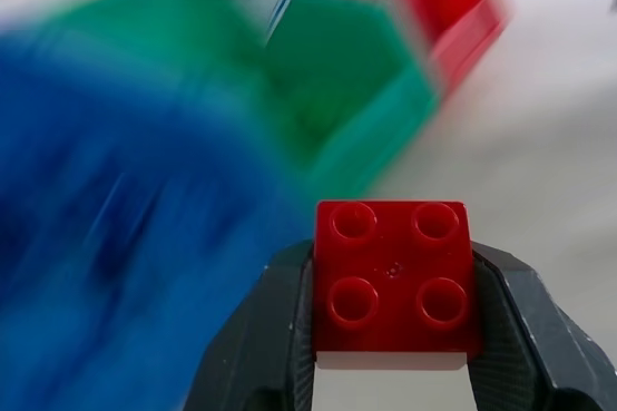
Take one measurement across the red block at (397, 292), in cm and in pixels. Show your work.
Real span ≈ 3.2 cm
Endpoints: (396, 351), (400, 201)
Span in pixels = sqrt((400 - 396)^2 + (351 - 201)^2) = 150 px
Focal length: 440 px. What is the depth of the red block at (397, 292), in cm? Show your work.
Distance from the camera = focal length * real span / span in pixels = 440 * 3.2 / 150 = 9.4 cm
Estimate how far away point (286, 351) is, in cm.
6.3
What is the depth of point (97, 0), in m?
0.234
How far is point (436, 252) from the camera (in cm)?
9.0
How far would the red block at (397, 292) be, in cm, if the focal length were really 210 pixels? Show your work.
Distance from the camera = focal length * real span / span in pixels = 210 * 3.2 / 150 = 4.5 cm
